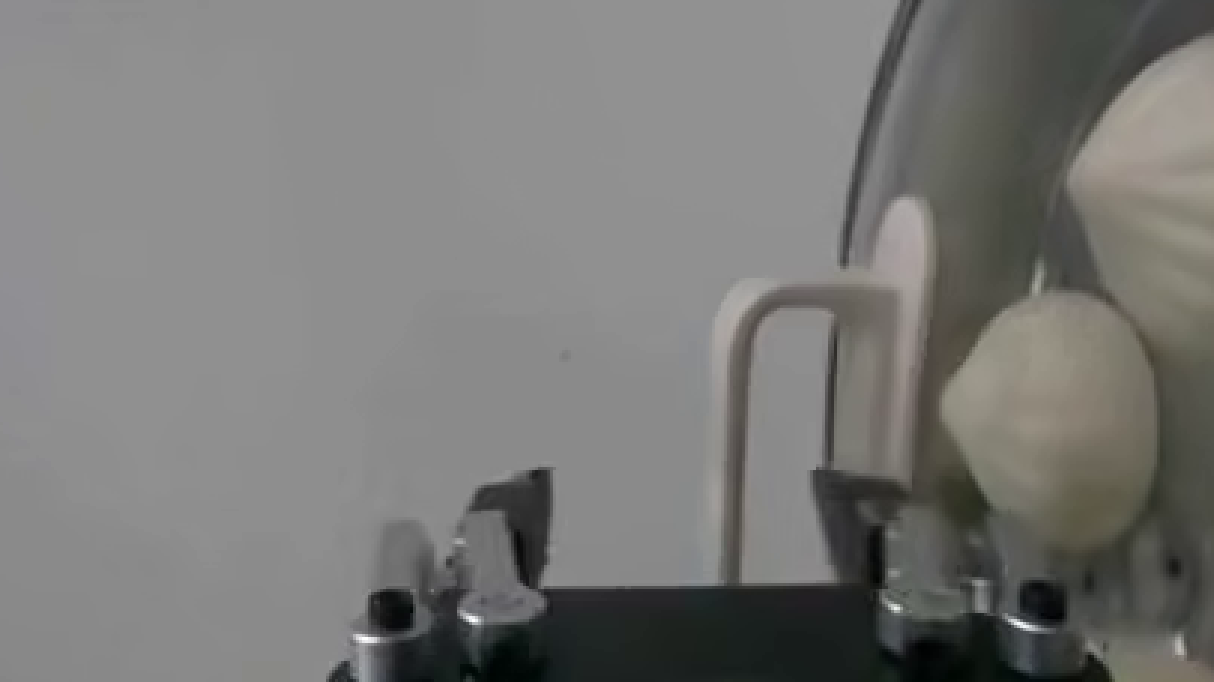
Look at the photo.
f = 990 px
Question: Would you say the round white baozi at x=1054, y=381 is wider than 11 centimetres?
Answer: No.

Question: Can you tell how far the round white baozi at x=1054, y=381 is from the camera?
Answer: 27.8 centimetres.

